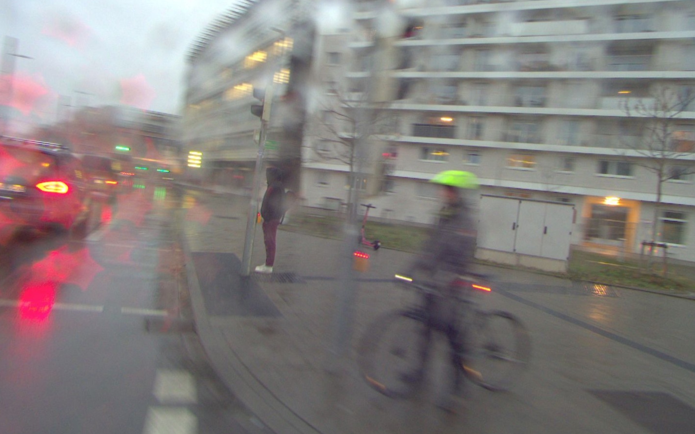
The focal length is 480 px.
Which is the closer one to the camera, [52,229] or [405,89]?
[405,89]

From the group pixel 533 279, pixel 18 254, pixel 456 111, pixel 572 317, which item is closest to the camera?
pixel 572 317

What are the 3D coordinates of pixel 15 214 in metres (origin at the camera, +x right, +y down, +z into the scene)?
(-5.51, -0.05, 8.19)

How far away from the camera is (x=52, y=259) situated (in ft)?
27.4

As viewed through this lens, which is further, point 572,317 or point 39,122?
point 39,122

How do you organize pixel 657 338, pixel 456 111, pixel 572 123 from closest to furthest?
pixel 657 338, pixel 572 123, pixel 456 111

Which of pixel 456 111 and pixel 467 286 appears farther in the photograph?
pixel 456 111

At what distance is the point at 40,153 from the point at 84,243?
1975mm

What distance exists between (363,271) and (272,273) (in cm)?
477

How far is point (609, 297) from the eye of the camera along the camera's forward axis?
32.7 feet

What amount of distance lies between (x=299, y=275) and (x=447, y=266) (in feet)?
17.1

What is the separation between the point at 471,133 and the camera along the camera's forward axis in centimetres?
4009

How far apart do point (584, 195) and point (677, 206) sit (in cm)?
606

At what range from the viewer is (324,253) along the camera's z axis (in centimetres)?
1197

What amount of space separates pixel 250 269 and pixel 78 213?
3.32 m

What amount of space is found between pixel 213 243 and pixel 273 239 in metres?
3.80

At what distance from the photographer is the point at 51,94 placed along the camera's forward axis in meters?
8.40

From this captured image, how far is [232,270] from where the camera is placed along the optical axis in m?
8.76

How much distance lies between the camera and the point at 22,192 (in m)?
8.32

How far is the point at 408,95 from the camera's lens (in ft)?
13.2

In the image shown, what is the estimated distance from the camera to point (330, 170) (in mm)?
46689

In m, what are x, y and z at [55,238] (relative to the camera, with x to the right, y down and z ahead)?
(-5.18, 0.37, 8.76)

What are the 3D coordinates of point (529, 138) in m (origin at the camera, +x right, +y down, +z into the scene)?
(14.30, -5.93, 37.16)
